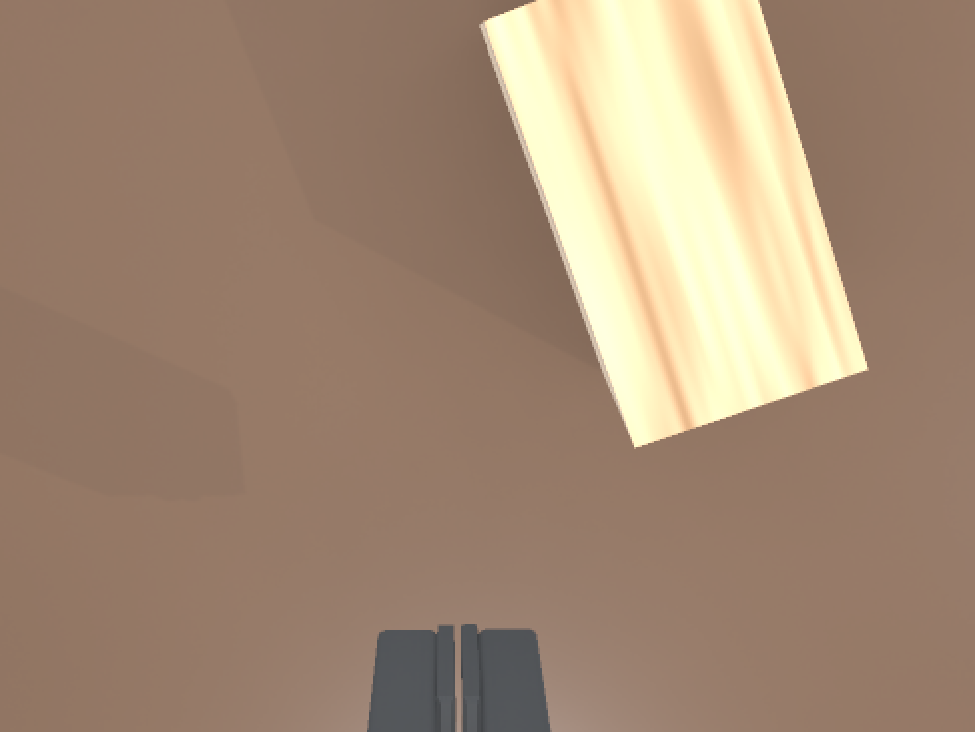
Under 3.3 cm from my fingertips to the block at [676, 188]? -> No
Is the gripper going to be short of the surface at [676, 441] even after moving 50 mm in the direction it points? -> No
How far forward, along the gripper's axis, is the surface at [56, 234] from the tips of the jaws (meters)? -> 0.032 m
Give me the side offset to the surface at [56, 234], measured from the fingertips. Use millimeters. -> Left: 60 mm
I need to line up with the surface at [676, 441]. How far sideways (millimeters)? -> Right: 34 mm
